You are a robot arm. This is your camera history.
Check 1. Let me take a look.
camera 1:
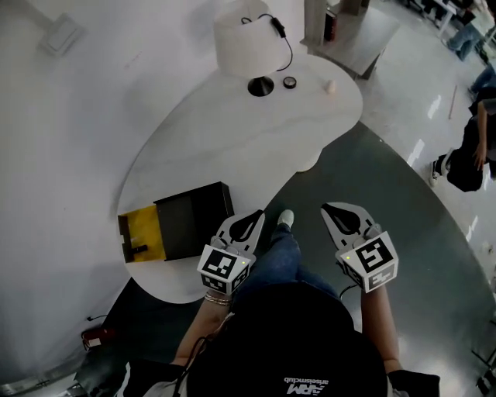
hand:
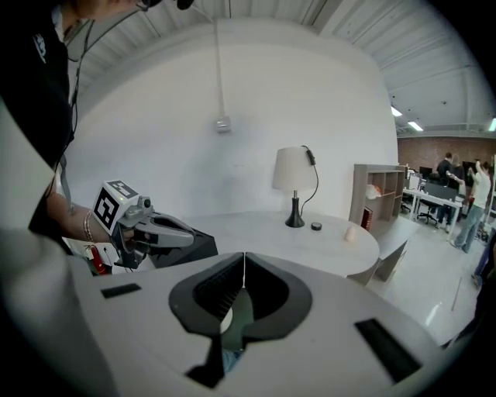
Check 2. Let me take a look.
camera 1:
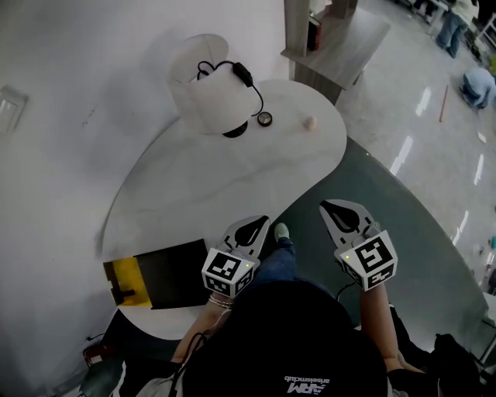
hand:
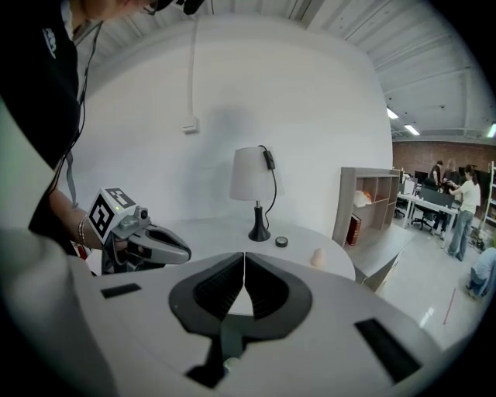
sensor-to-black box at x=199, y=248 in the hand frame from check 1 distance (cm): 34.0
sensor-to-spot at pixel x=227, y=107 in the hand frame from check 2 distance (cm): 59.2
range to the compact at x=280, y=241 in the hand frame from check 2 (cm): 42.3
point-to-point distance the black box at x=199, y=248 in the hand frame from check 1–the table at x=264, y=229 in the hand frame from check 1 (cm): 32.0
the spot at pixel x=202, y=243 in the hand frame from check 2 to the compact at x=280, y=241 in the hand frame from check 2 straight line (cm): 33.0
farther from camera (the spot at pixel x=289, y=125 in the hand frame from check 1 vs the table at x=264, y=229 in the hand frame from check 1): spot at pixel x=289, y=125 in the hand frame from check 1
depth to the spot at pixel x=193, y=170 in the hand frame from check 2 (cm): 66.0
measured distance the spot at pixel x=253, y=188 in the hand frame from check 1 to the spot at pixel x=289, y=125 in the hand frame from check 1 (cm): 49.1
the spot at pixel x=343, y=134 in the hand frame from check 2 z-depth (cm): 66.8
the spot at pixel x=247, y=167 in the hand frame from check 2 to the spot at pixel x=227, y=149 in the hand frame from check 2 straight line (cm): 35.7
